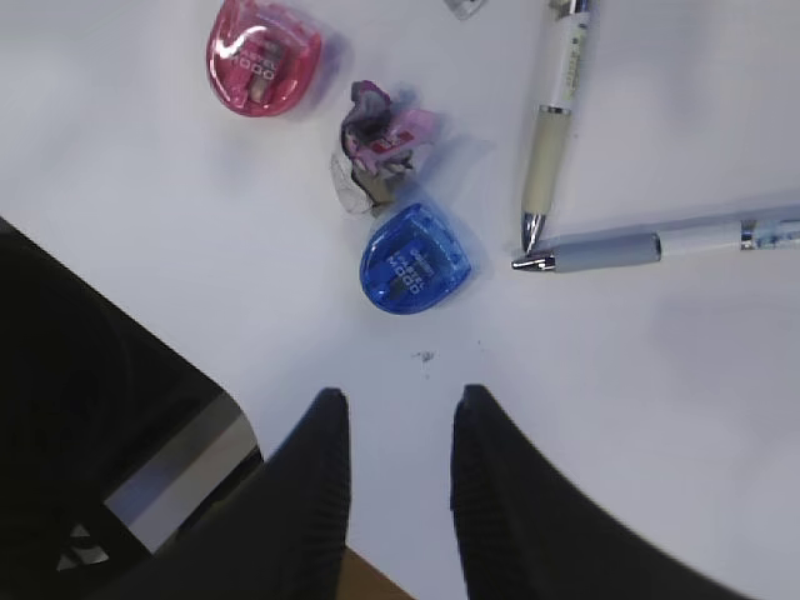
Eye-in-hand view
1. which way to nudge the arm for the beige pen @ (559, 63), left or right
right
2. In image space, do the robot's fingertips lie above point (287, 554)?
yes
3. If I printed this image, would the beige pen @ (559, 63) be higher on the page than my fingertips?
yes
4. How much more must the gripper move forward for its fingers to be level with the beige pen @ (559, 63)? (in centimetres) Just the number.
13.6
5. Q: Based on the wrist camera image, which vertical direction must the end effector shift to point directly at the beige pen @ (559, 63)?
up
